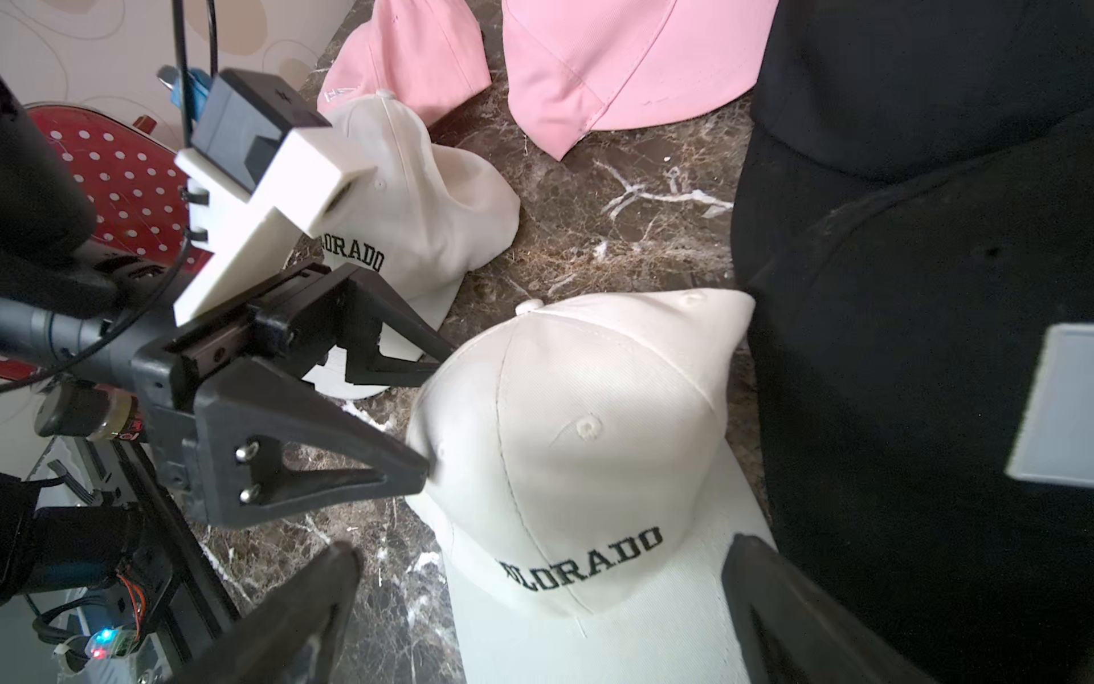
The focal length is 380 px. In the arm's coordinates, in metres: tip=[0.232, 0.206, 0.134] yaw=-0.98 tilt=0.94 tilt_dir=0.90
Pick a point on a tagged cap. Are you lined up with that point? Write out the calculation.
Tagged cap: pixel (587, 502)
Spot straight below the gripper: (600, 547)
Offset right in the image ~ -0.001 m
Offset up in the image ~ 0.014 m
Image right, in the arm's axes = (cos(yaw), sin(yaw)) = (cos(-0.98), sin(-0.98)) = (0.557, -0.830)
Image up, in the arm's axes = (-sin(yaw), cos(yaw)) = (0.830, 0.557)
Move = offset right * image right + offset up * image up = -0.001 * (0.557, -0.830) + 0.014 * (0.830, 0.557) = (0.011, 0.009) m
New position = tip + move = (0.232, 0.206) + (0.011, 0.009) = (0.243, 0.215) m
Distance to move = sqrt(0.011**2 + 0.009**2) = 0.014 m
Lined up (within 0.02 m)? 0.014 < 0.02, so yes
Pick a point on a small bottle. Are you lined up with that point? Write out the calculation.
Small bottle: pixel (93, 419)
Spot straight below the gripper: (600, 547)
Offset right in the image ~ -0.415 m
Offset up in the image ~ 0.074 m
Image right, in the arm's axes = (cos(yaw), sin(yaw)) = (cos(-0.98), sin(-0.98)) = (0.557, -0.830)
Image up, in the arm's axes = (-sin(yaw), cos(yaw)) = (0.830, 0.557)
Move = offset right * image right + offset up * image up = -0.415 * (0.557, -0.830) + 0.074 * (0.830, 0.557) = (-0.170, 0.386) m
New position = tip + move = (0.232, 0.206) + (-0.170, 0.386) = (0.062, 0.592) m
Distance to move = sqrt((-0.170)**2 + 0.386**2) = 0.422 m
Lined up (within 0.02 m)? 0.422 >= 0.02, so no
